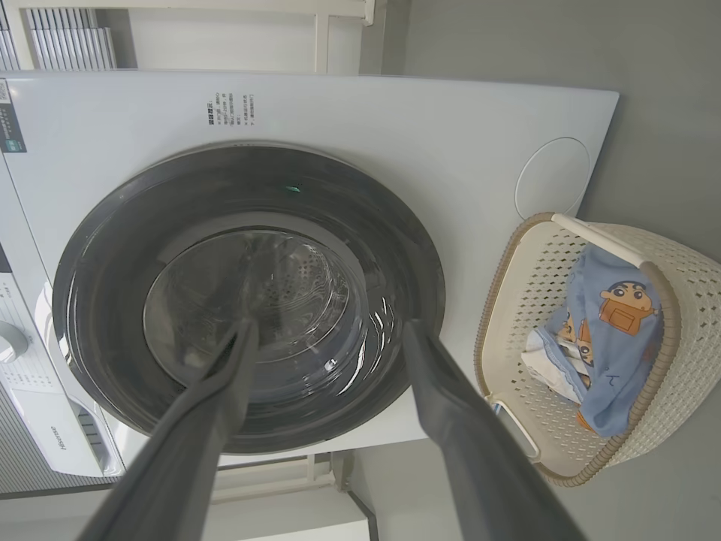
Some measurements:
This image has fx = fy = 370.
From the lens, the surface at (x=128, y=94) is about 0.341 metres away.
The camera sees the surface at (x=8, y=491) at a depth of 1.771 metres.
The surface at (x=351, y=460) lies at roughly 1.907 metres from the camera.
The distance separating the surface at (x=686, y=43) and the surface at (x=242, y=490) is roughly 2.267 metres.
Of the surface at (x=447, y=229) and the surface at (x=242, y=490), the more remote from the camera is the surface at (x=242, y=490).
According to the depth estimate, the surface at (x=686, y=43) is 0.432 metres from the camera.
